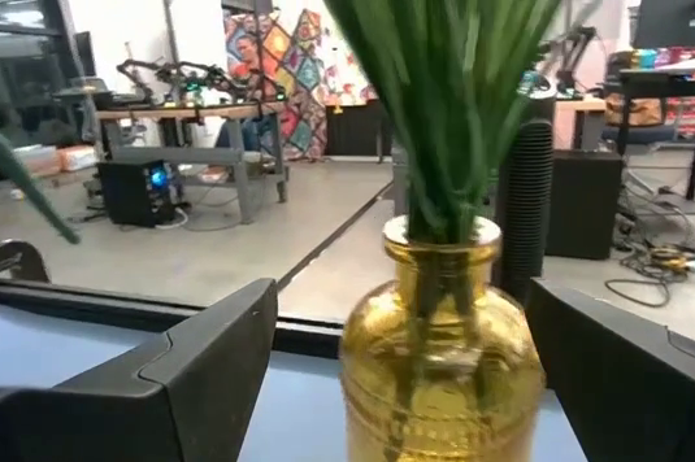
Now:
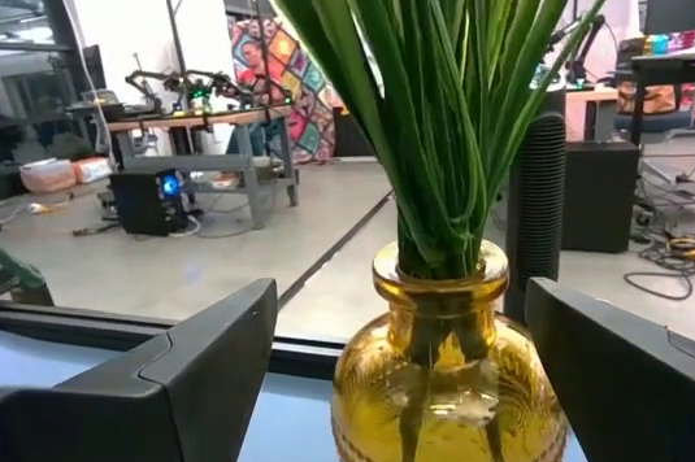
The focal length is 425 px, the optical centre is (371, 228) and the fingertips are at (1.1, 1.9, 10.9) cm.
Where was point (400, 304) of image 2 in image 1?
[405, 264]
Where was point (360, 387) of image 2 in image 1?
[367, 340]
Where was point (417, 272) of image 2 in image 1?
[421, 237]
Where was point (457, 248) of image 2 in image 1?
[457, 217]
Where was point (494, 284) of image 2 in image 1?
[487, 250]
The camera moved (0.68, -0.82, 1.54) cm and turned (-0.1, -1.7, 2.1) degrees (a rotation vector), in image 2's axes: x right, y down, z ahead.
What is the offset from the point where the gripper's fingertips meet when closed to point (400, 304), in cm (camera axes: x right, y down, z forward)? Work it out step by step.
Match in image 1: (405, 264)
Lens distortion: small
With the camera's turn undone = (405, 264) rotated by (0.1, 1.7, -2.1) degrees = (419, 262)
Shift in y = 262 - 304 = -42 px
Pixels from centre = 262 - 228 = 34 px
Depth = (focal length × move down - pixels from centre × move ahead) / shift = (425 × (-0.82) - 34 × 1.54) / (-42) = (-348.5 - 52.36) / (-42) = -400.86 / (-42) = 9.5 cm
Right of the camera = (x - centre x) × depth / focal length = (400 - 371) × 9.5 / 425 = 0.6 cm
Down from the camera = (y - centre y) × depth / focal length = (304 - 228) × 9.5 / 425 = 1.7 cm
Offset = (right, down, depth) - fingertips = (0.6, 1.7, 9.5) - (1.1, 1.9, 10.9) = (-0.5, -0.2, -1.4) cm
Between the fingers? yes
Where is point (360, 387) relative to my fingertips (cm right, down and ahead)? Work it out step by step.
Match in image 1: (367, 340)
Lens distortion: small
With the camera's turn undone = (367, 340) rotated by (0.1, 1.7, -2.1) degrees = (384, 339)
Shift in y = 339 - 387 = -48 px
Pixels from centre = 339 - 228 = 111 px
Depth = (focal length × move down - pixels from centre × move ahead) / shift = (425 × (-0.82) - 111 × 1.54) / (-48) = (-348.5 - 170.94) / (-48) = -519.44 / (-48) = 10.8 cm
Right of the camera = (x - centre x) × depth / focal length = (360 - 371) × 10.8 / 425 = -0.3 cm
Down from the camera = (y - centre y) × depth / focal length = (387 - 228) × 10.8 / 425 = 4.0 cm
Offset = (right, down, depth) - fingertips = (-0.3, 4.0, 10.8) - (1.1, 1.9, 10.9) = (-1.4, 2.1, -0.1) cm
Between the fingers? no
